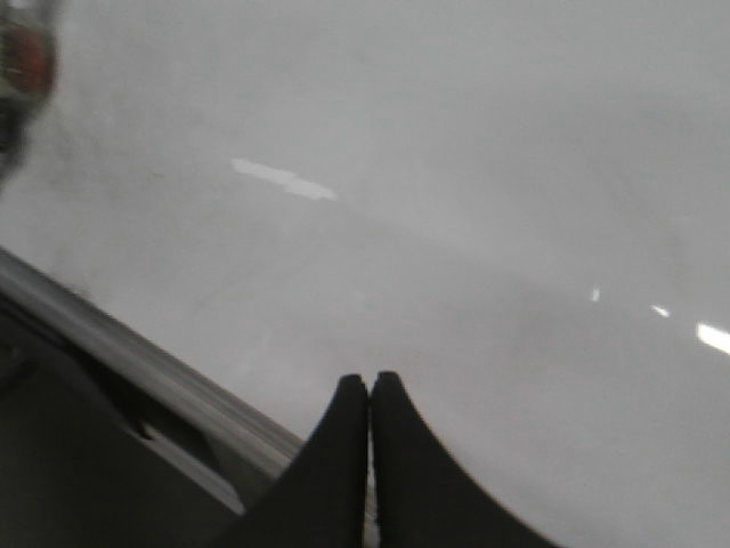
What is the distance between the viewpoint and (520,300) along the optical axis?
0.580ft

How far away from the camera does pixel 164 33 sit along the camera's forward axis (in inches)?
9.21

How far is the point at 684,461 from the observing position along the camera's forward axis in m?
0.159

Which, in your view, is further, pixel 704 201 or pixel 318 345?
pixel 318 345

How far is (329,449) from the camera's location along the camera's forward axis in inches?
3.27

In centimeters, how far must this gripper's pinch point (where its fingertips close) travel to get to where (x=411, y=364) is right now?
8.0

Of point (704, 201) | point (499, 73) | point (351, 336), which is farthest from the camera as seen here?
point (351, 336)

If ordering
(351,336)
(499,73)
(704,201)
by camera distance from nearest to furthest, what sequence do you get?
1. (704,201)
2. (499,73)
3. (351,336)

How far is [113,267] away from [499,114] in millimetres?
183

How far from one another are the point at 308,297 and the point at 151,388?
3.34 inches

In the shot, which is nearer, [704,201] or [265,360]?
[704,201]

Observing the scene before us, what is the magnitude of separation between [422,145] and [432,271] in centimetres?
4.3

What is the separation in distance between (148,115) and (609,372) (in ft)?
0.672

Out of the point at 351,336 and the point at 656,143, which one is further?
the point at 351,336

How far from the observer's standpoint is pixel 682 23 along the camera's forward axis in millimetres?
153

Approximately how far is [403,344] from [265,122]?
0.327 ft

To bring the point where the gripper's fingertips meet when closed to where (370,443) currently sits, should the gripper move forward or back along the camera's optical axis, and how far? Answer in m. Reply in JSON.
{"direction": "back", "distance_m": 0.025}

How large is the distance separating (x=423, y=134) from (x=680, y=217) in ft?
0.266

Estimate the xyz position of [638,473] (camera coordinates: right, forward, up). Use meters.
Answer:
(0.079, 0.165, -0.062)

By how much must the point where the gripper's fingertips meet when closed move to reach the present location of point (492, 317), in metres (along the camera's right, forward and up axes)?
(0.039, 0.064, 0.014)

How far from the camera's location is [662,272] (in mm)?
158

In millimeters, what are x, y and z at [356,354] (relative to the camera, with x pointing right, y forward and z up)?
(-5, 205, -34)

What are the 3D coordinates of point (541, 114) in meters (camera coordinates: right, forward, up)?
(0.052, 0.171, 0.045)

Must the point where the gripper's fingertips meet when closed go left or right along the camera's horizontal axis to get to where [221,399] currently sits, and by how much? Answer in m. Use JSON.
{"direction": "left", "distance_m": 0.061}

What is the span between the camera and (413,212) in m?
0.191

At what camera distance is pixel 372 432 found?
0.089m

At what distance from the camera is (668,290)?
0.518 ft
